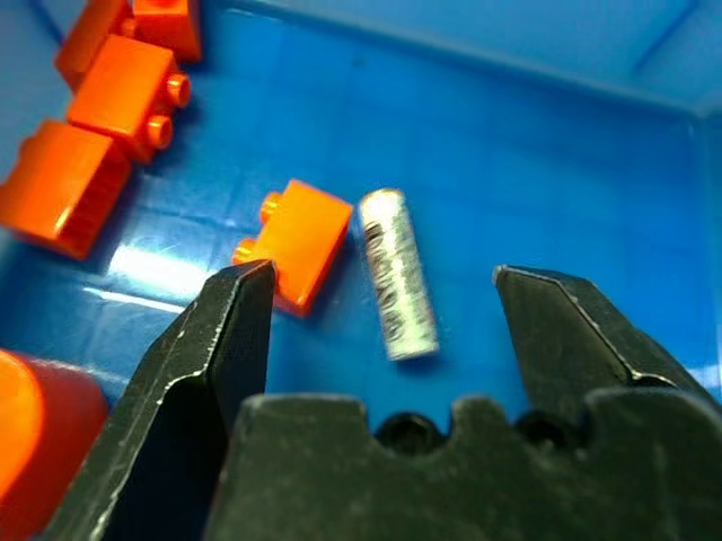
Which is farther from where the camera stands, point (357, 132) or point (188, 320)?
point (357, 132)

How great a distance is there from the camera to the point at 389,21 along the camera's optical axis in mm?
146

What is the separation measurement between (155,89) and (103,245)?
0.147 ft

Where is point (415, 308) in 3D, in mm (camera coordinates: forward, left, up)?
(112, -15, -10)

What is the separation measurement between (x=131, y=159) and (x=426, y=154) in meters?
0.088

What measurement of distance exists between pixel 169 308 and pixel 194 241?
19 millimetres

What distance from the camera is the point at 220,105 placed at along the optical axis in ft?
0.453

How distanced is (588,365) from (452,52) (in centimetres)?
12.4

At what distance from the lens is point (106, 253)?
0.384 ft

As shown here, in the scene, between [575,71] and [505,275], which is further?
[575,71]

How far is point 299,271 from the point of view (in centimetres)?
10.9

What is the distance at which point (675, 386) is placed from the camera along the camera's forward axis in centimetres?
6.0

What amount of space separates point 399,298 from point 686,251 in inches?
4.01

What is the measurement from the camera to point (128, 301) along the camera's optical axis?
0.114m

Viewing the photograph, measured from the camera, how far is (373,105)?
147 mm

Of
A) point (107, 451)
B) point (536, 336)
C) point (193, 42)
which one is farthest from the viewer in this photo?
point (193, 42)

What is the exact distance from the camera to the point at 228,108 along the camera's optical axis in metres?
0.138

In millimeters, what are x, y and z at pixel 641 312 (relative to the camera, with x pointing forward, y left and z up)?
(133, -86, -13)

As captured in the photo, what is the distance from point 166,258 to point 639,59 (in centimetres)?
15.9

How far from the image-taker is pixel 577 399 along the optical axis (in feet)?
0.232

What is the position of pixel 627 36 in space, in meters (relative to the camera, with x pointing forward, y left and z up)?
(0.137, -0.085, 0.073)

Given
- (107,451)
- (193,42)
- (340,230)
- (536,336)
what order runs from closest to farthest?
(107,451)
(536,336)
(340,230)
(193,42)

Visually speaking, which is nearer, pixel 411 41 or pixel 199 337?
pixel 199 337
